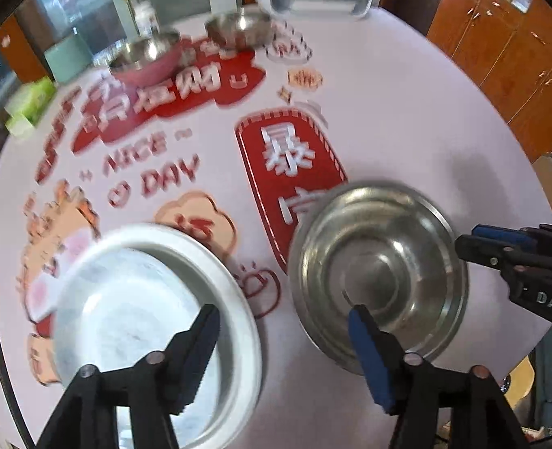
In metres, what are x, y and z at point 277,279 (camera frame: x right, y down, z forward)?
(0.001, 0.047, 0.213)

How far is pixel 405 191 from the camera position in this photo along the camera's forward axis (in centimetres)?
18.6

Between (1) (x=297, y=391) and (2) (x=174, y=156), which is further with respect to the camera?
(2) (x=174, y=156)

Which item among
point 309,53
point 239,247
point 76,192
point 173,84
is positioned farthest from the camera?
point 309,53

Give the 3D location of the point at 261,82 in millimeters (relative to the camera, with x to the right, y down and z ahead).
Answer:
(-21, -201, 313)

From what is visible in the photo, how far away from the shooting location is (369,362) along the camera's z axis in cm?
8.1

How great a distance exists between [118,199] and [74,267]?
0.093 meters

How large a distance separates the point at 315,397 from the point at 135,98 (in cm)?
45.9

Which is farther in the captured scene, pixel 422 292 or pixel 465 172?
pixel 465 172

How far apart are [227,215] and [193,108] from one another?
0.173m

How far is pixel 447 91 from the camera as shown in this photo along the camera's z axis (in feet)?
1.095

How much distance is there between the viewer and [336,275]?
0.213 meters

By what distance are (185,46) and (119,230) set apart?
0.397m

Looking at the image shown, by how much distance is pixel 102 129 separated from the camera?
29.5cm

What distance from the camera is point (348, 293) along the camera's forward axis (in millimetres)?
207

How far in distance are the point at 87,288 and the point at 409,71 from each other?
1.867ft

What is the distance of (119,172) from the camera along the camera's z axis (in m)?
0.260

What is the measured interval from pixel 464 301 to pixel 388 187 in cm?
11.4

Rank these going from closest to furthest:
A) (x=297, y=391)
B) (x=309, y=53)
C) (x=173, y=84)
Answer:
(x=297, y=391)
(x=173, y=84)
(x=309, y=53)

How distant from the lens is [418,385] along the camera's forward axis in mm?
55

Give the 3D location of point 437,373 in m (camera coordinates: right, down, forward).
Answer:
(0.057, 0.051, 0.062)

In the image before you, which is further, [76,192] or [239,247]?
[76,192]

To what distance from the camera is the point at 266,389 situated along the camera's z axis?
0.177m
